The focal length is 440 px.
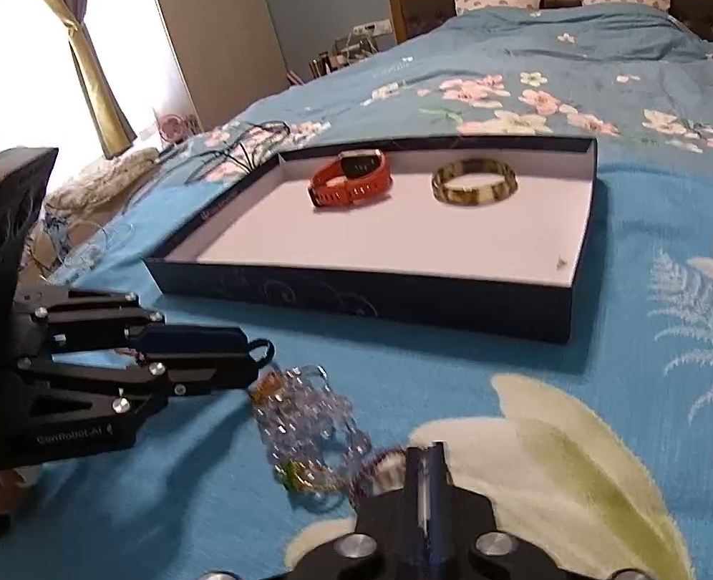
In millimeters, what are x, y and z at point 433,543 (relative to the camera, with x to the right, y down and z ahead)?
(14, 48, 73)

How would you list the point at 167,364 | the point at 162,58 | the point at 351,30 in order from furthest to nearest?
the point at 351,30 > the point at 162,58 > the point at 167,364

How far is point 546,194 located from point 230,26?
2.83 m

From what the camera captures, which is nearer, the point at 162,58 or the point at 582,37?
the point at 582,37

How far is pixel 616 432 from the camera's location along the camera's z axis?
0.13 meters

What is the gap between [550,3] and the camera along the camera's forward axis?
1.60 metres

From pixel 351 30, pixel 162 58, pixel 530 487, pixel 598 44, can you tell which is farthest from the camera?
pixel 351 30

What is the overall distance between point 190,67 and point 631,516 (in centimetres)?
278.4

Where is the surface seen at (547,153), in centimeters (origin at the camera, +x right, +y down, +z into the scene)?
(13.9, -10.7, 29.8)

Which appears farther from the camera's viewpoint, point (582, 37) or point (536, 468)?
point (582, 37)

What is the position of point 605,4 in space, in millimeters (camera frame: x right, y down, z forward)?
(974, -1274, 1360)

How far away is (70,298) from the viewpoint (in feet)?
0.66

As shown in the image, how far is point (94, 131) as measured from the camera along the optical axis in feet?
7.25

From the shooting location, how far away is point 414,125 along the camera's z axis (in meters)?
0.61

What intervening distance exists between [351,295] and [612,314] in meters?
0.13

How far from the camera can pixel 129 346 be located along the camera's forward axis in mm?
198

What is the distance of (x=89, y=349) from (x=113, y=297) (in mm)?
31

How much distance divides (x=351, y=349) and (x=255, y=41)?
117.62 inches

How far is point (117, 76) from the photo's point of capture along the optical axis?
7.010 ft

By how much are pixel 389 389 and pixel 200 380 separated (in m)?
0.08

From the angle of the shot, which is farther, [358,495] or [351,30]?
[351,30]

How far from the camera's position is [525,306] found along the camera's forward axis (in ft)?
0.57

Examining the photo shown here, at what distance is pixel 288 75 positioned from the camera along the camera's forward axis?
9.325 feet
